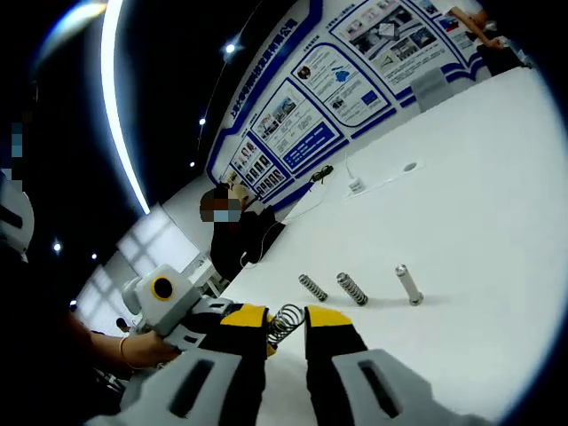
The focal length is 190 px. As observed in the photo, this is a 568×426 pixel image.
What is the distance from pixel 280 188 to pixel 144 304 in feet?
11.38

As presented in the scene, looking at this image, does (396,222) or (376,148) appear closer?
(396,222)

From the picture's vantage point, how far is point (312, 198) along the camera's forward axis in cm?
88.8

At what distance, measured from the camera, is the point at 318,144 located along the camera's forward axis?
2.42 meters

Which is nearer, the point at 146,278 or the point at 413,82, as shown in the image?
the point at 146,278

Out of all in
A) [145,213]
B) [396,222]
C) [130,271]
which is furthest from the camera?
[145,213]

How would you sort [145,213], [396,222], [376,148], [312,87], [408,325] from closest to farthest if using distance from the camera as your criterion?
[408,325], [396,222], [376,148], [312,87], [145,213]

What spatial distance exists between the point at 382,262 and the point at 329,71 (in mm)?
2221

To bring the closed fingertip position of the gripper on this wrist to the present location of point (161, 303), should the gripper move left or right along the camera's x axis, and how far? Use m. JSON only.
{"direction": "left", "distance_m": 0.136}

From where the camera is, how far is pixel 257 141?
9.695 ft

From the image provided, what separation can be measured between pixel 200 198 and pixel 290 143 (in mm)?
3115

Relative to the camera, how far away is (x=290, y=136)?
2.56 metres

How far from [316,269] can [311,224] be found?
25.8 centimetres

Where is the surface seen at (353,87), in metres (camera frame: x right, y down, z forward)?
(0.737, -1.466, 1.596)

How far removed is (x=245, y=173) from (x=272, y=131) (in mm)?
1329

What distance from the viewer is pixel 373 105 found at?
5.339 feet

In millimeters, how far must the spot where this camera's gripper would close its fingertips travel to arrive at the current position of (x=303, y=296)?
216

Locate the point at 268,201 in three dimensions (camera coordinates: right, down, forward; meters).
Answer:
(-0.407, -0.401, 4.028)

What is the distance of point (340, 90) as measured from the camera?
170.2 cm

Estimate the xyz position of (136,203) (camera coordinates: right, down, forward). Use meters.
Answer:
(-3.648, -0.382, 3.416)

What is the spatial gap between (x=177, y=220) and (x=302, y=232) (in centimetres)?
453.5

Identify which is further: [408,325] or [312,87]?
[312,87]

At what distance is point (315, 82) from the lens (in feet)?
5.83

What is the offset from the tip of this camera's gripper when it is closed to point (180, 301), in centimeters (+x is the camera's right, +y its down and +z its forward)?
(-12.4, 3.1, 4.6)

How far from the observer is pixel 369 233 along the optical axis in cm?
32.8

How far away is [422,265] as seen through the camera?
7.18 inches

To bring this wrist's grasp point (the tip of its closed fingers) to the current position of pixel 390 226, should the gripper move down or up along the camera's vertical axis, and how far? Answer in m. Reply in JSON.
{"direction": "up", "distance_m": 0.049}
